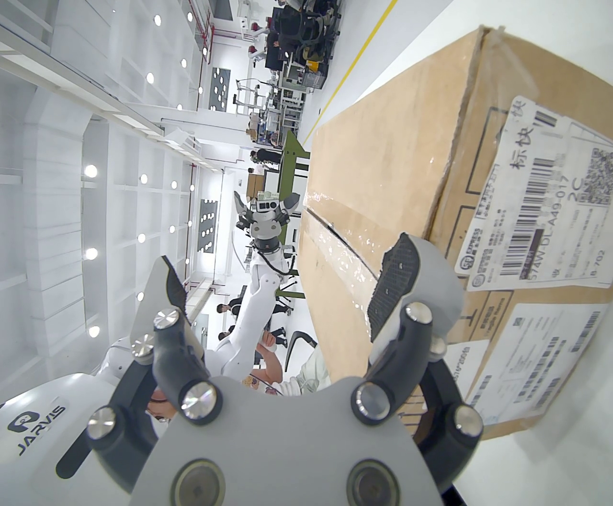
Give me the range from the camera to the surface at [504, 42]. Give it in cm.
Depth: 7.4 cm.
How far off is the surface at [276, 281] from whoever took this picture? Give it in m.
Close to 0.536 m.
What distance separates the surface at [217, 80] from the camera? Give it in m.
Roughly 5.923 m from the viewpoint.
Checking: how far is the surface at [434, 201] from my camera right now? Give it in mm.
Somewhere near 94 mm.
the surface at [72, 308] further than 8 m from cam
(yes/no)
no
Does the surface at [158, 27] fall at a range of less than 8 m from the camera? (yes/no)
yes
